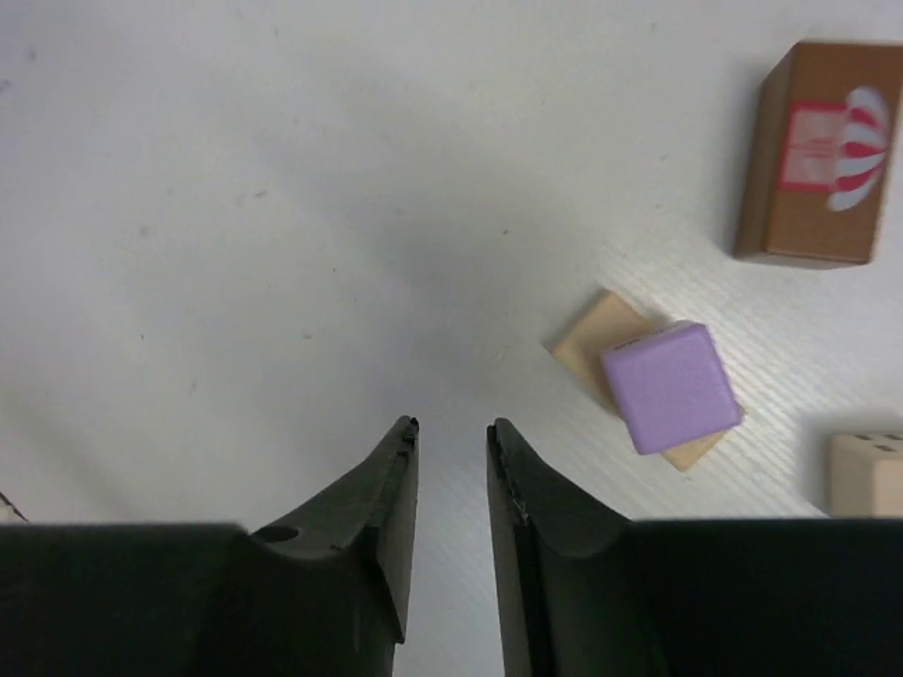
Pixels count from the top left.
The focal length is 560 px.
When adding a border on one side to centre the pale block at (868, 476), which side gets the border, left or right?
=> right
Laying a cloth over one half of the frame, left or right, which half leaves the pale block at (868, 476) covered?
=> right
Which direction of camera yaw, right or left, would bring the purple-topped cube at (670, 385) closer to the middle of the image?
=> right
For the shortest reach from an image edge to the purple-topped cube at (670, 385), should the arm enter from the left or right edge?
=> right
